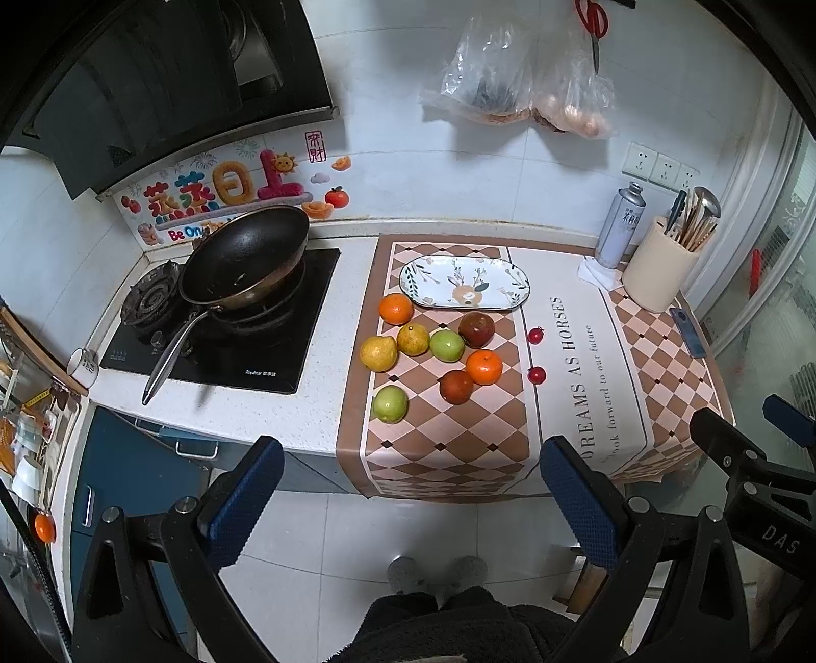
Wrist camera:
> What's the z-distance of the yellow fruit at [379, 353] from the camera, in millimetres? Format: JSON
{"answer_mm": 517}
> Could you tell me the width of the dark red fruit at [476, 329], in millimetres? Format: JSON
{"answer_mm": 63}
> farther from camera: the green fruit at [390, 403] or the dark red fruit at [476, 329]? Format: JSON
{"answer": "dark red fruit"}
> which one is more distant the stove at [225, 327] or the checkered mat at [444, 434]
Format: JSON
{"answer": "stove"}
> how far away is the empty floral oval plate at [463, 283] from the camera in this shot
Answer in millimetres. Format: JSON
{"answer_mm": 667}
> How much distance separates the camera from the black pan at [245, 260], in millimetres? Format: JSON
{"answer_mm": 656}
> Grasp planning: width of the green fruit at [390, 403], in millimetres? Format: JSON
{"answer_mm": 57}
